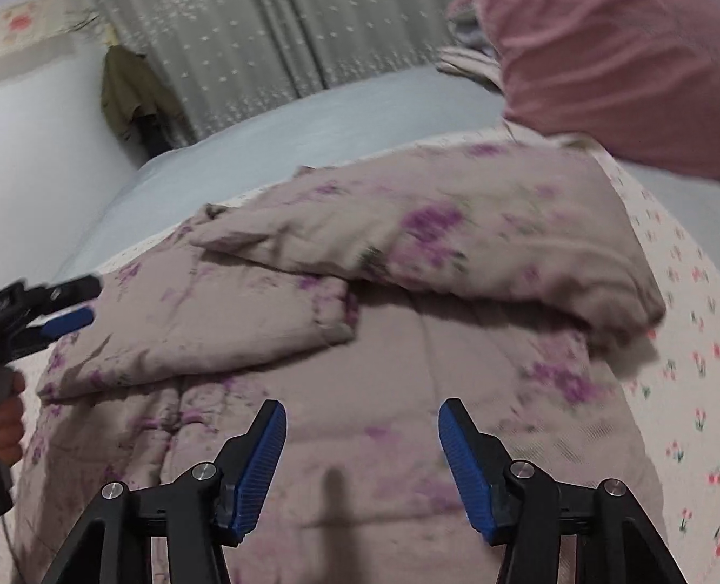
Is the surface at (300,135) or is the surface at (328,267) the farther one from the camera?

the surface at (300,135)

The surface at (300,135) and the surface at (180,324): distance?

about 60 cm

How far away from the viewer does the surface at (460,461) sit?

about 9 cm

how far apart the surface at (328,267) and the surface at (128,418)

about 19 cm

Find the depth of the surface at (180,324).

about 24 cm

The surface at (310,266) — depth?

about 24 cm

What's the depth of the surface at (128,418) in this frame?

about 20 cm

Now find how far the surface at (310,266) is from the surface at (175,127).

about 259 cm

